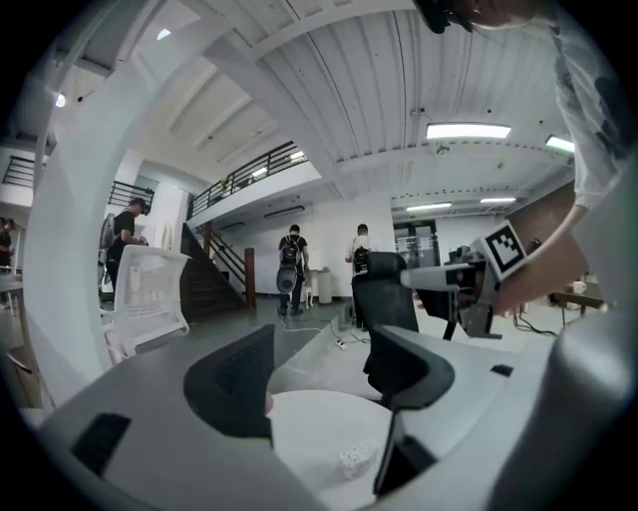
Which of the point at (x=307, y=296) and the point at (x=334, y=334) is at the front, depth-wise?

The point at (x=334, y=334).

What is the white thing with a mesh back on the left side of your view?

An office chair

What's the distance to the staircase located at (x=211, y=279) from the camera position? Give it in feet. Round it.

10ft.

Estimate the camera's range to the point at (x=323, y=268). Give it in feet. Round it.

12ft.

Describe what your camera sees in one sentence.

A fisheye view past dark gripper fingers shows a white, high-ceilinged indoor space with a few people standing around, office chairs, a staircase, and someone's arm beside a device with a black-and-white square marker on the right.

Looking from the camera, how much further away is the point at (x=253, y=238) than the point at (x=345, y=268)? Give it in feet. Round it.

3ft.

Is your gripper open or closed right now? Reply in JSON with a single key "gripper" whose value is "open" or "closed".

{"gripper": "open"}

